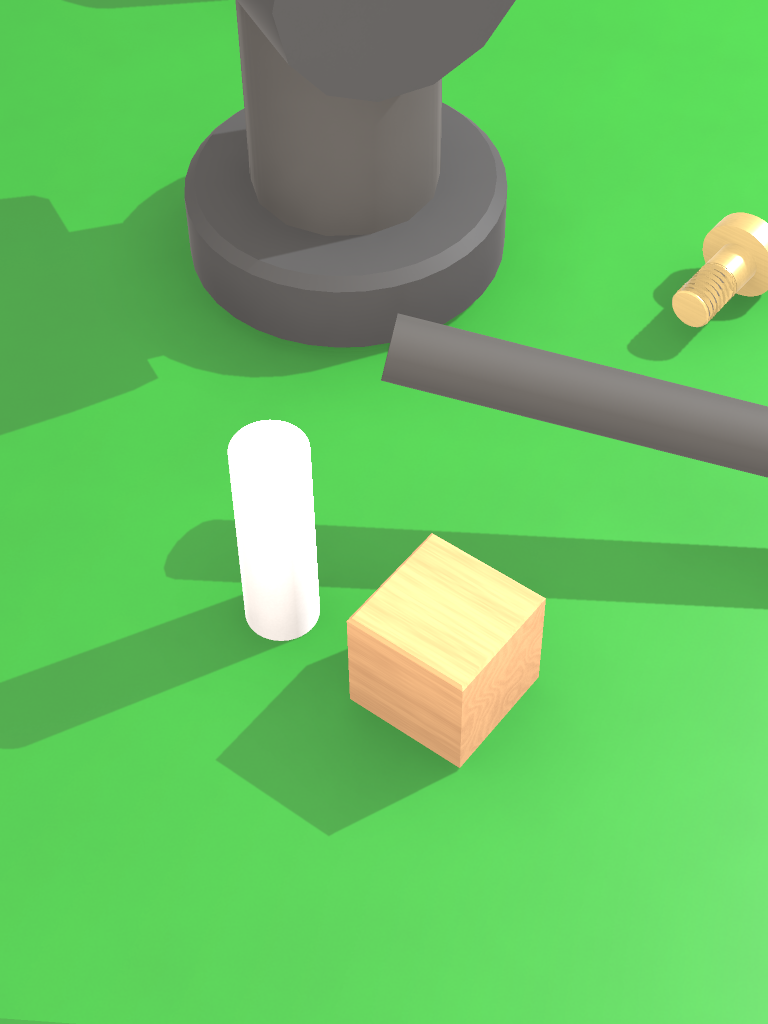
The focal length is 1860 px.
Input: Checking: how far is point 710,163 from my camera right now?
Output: From where the picture was taken, point 710,163 is about 74.5 cm away.
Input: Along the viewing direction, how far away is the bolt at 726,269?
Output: The estimated depth of the bolt at 726,269 from the camera is 67.1 cm.
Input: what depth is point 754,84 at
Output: Point 754,84 is at a depth of 77.8 cm.
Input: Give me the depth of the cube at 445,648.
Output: In this image, the depth of the cube at 445,648 is roughly 53.8 cm.
